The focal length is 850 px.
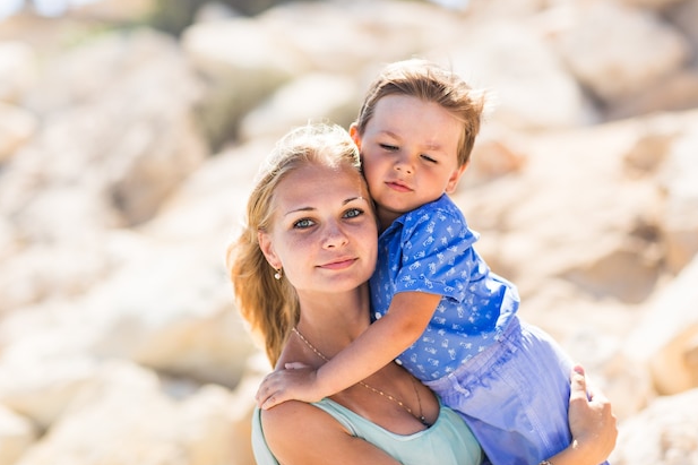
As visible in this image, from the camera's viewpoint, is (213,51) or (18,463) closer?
(18,463)

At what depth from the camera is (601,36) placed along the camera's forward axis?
34.8 ft

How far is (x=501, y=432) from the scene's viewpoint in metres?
2.51

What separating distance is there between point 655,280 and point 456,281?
380 centimetres

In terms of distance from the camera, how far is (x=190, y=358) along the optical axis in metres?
5.93

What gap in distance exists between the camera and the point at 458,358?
8.14 ft

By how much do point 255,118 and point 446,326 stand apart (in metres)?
9.38

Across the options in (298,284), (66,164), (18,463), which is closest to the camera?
(298,284)

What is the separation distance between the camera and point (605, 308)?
5631mm

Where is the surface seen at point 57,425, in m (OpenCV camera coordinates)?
(-2.01, 1.33, 5.84)

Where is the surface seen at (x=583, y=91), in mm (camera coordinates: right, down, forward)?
(2844, -1717, 10313)

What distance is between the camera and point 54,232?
10.3 meters

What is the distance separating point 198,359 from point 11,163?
7024 millimetres

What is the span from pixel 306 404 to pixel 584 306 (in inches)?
146

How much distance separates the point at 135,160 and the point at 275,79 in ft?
7.67

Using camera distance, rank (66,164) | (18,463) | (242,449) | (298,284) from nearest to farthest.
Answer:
(298,284) → (242,449) → (18,463) → (66,164)

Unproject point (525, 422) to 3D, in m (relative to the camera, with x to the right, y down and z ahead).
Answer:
(0.52, 0.55, 2.48)

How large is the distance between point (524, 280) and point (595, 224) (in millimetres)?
775

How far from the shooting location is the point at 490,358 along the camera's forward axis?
8.21ft

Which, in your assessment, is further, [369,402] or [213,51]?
[213,51]

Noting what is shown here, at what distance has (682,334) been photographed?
4.02 m

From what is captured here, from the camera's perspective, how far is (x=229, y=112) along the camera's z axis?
12.0m

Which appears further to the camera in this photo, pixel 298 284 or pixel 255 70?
pixel 255 70
